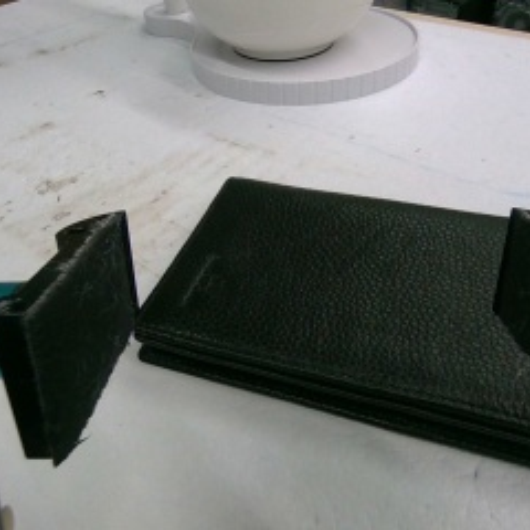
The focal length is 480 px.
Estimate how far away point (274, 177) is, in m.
0.246
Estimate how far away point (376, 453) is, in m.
0.139
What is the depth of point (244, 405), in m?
0.154
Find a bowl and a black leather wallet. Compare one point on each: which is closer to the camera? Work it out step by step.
Bowl: pixel (277, 29), depth: about 29.3 cm
Black leather wallet: pixel (319, 305), depth: about 15.9 cm
Comparison: 15.9 < 29.3
Answer: black leather wallet
